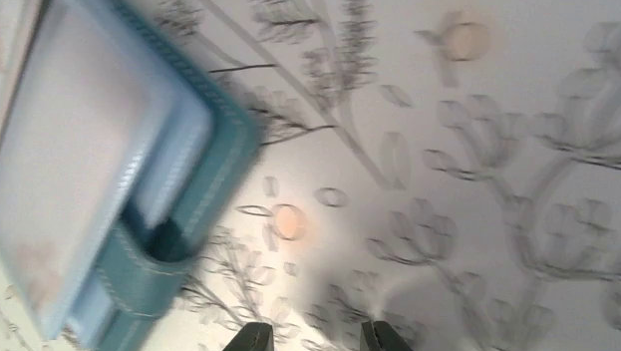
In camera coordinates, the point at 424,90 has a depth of 85 millimetres.
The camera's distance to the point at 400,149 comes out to 88 millimetres.
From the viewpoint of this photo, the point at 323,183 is 98 millimetres away.
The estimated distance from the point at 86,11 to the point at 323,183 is 74 millimetres.
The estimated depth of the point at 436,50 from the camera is 83 millimetres.
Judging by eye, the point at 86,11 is 108 millimetres from the camera.
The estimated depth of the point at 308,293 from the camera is 103 millimetres.
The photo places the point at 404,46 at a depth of 85 millimetres.
